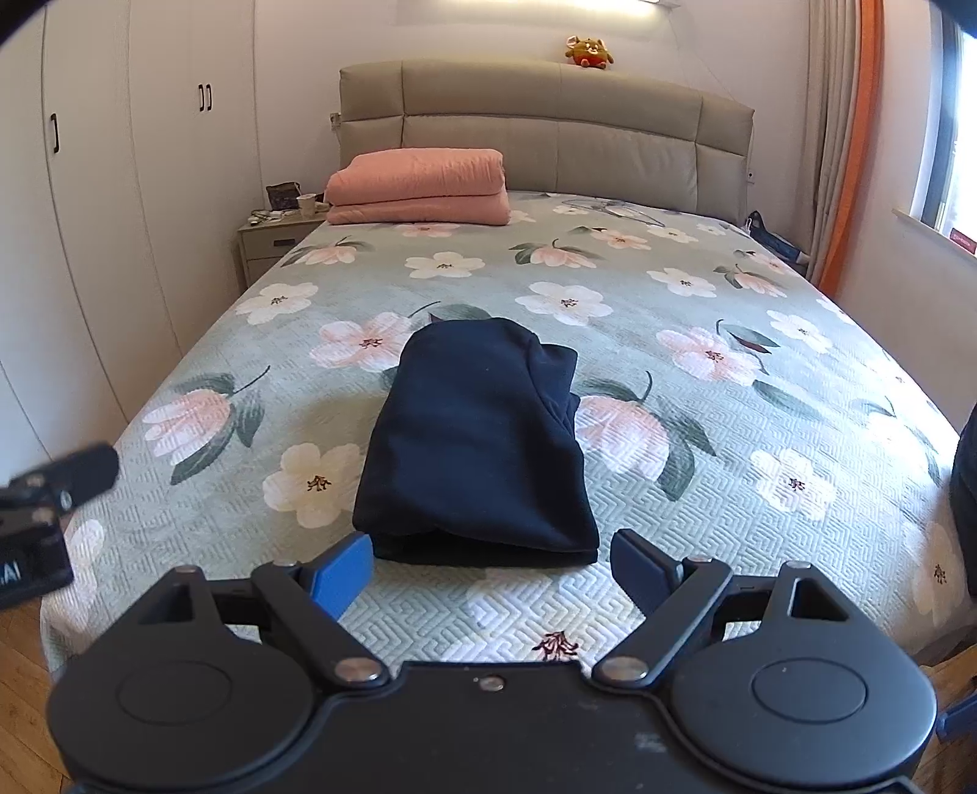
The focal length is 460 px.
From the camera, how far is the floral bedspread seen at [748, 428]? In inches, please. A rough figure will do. 24 inches
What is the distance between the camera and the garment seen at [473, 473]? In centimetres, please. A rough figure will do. 42 centimetres
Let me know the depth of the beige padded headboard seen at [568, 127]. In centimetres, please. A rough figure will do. 159 centimetres
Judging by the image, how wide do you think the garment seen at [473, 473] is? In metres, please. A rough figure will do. 0.21 metres
